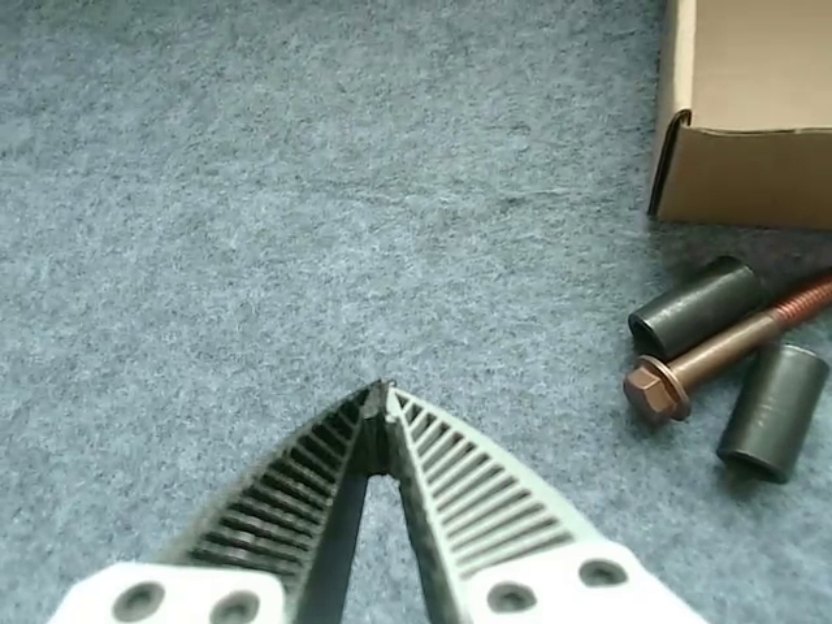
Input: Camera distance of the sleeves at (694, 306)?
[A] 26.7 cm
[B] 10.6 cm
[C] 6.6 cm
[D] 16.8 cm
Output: D
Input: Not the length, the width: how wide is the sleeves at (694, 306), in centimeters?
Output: 1.7 cm
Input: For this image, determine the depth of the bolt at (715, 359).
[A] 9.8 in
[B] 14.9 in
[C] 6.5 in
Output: C
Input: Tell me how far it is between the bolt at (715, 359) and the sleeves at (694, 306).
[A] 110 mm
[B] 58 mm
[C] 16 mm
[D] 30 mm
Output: C
